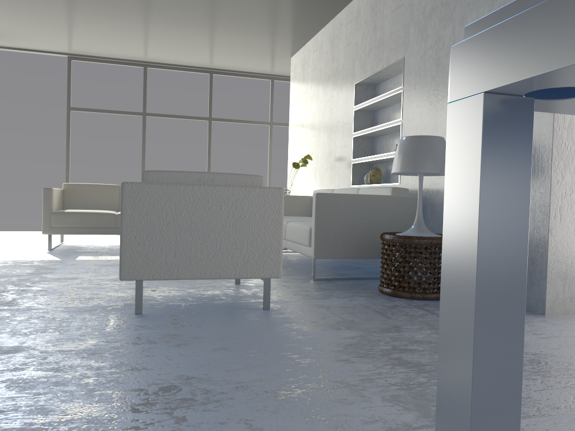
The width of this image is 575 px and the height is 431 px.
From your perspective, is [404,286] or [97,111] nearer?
[404,286]

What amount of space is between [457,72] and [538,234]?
1931mm

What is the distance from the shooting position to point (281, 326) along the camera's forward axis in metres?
2.10

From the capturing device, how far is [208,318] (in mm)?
2201

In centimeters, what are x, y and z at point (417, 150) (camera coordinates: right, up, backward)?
(74, 37, -282)

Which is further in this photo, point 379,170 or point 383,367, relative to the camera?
point 379,170

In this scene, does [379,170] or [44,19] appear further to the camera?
[44,19]

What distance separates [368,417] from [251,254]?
4.02 feet

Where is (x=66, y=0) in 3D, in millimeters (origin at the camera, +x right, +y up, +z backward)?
(-2238, 2181, -5044)

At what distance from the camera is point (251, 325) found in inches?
82.9

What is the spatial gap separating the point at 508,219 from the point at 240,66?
22.8 feet

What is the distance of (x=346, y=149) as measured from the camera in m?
4.91

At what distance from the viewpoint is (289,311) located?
240 cm

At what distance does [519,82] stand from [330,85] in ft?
15.7

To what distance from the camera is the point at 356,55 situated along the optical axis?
472cm

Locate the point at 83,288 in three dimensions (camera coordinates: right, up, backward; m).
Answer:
(-1.15, -0.41, -2.82)

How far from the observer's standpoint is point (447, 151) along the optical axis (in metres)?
0.91

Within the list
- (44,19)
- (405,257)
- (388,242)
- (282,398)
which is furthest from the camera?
(44,19)

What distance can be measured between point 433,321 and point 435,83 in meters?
1.85

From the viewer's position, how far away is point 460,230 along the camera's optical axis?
869 millimetres

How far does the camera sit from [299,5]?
5.00m

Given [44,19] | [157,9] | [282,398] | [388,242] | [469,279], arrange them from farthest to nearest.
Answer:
[44,19], [157,9], [388,242], [282,398], [469,279]

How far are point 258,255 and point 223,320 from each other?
36 centimetres
